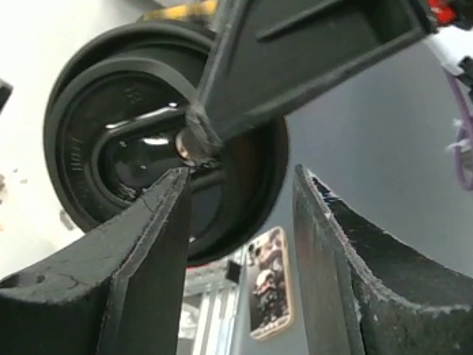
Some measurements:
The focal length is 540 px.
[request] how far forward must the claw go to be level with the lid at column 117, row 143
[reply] 0.021m
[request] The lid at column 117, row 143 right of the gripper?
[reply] no
